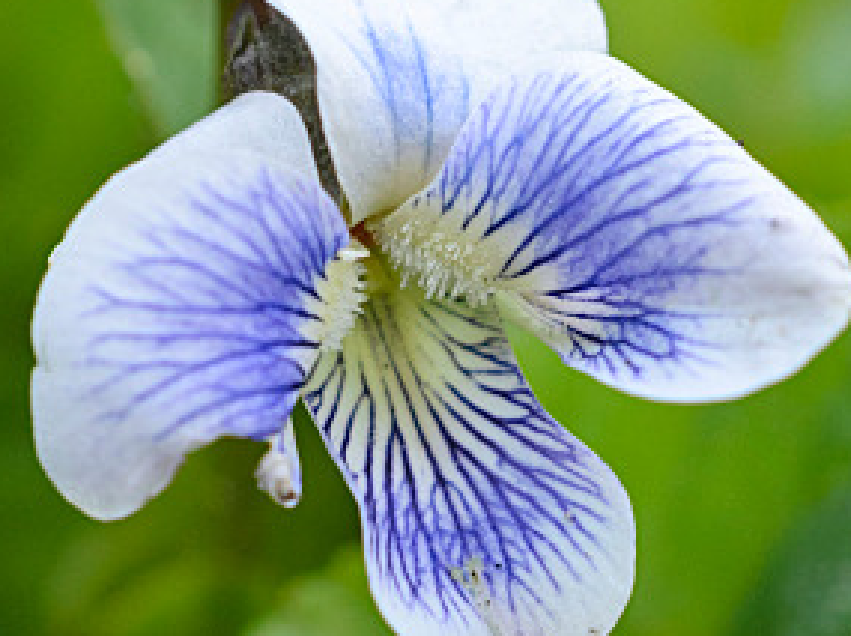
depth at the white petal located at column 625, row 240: 102 millimetres
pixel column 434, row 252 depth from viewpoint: 106 millimetres
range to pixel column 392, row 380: 108 millimetres
